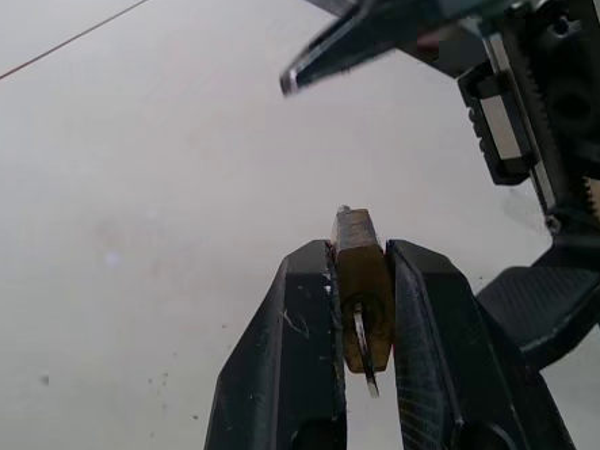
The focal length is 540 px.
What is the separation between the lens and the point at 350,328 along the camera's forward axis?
0.093 meters

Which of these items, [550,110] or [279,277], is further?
[550,110]

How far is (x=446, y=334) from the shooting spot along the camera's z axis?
0.068 meters

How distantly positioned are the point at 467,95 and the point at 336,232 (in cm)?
7.9

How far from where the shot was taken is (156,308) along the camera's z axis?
0.217 m

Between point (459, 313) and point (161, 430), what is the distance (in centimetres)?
14.3

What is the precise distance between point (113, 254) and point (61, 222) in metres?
0.026

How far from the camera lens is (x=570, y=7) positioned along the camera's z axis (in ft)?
0.399

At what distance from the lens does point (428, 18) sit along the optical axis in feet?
0.350

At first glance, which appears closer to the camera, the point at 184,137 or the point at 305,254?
the point at 305,254

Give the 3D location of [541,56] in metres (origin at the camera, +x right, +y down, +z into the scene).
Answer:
(0.062, -0.044, 0.135)

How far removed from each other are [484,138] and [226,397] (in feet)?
0.410

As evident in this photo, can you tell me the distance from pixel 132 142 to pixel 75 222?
2.89 inches

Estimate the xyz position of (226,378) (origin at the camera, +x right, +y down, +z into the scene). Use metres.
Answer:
(-0.009, 0.020, 0.069)

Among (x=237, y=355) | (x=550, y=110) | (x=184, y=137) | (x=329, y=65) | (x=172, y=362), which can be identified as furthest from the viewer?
(x=184, y=137)

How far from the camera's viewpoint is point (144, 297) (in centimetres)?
21.9

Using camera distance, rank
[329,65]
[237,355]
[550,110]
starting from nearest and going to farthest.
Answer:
[237,355] < [329,65] < [550,110]

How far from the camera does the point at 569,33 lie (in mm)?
126

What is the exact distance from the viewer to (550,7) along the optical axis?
0.126 meters

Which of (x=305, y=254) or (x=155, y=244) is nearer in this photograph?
(x=305, y=254)

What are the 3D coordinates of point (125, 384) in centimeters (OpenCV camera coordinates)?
(-6.1, 5.6, 18.9)

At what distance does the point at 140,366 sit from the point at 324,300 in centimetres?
14.3

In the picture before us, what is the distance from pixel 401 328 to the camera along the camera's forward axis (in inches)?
3.15
